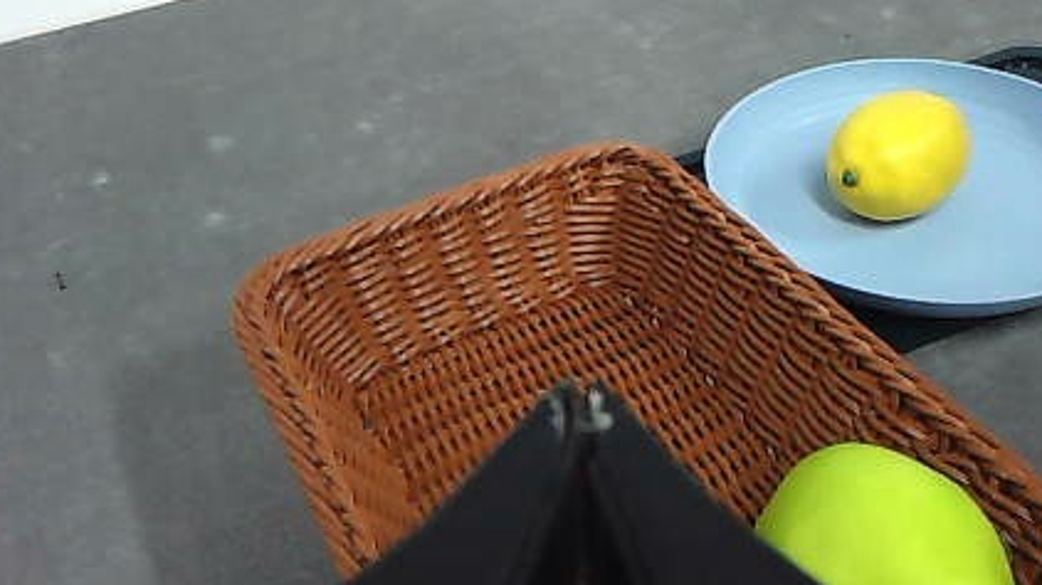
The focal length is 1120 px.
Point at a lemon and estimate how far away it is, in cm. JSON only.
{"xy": [900, 156], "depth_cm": 50.1}
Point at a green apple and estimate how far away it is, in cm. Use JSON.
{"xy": [887, 539], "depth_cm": 30.4}
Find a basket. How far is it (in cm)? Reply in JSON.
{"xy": [514, 294], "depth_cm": 49.3}
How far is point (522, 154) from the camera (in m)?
0.607
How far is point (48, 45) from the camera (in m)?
0.734
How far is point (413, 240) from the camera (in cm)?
46.9
